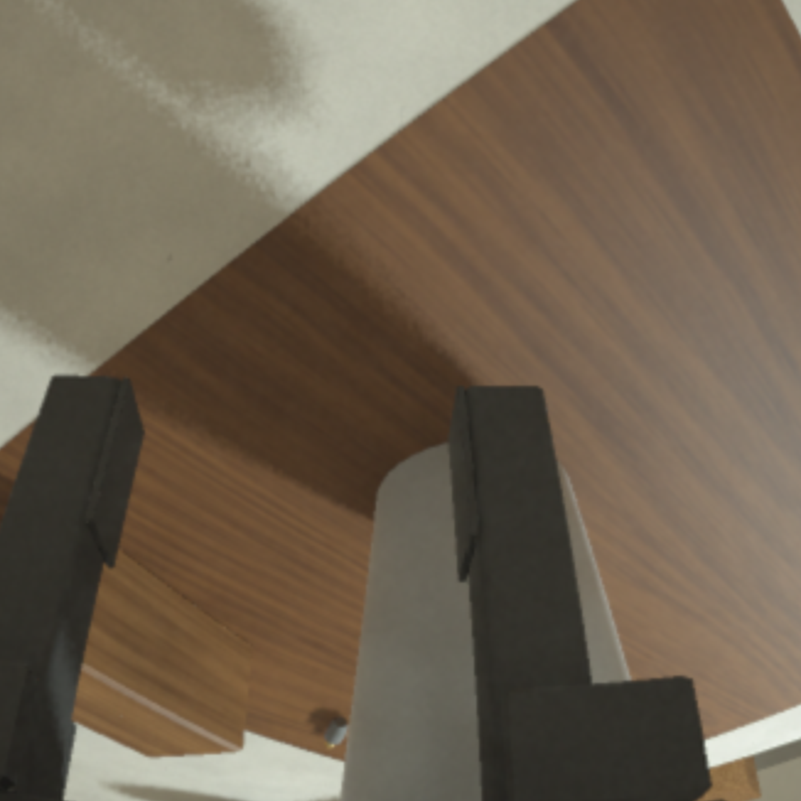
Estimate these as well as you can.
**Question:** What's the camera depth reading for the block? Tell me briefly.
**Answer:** The range from the camera to the block is 21.0 cm.

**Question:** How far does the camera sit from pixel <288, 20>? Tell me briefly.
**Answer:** Along the camera's viewing axis, pixel <288, 20> is 11.8 cm out.

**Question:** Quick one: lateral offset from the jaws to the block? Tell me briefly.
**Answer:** To be in line with the block, the fingertips should slide 4.6 cm left.

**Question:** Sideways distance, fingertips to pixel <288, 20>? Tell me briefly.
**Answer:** The left-right offset of pixel <288, 20> with respect to the end effector is 0.1 cm left.

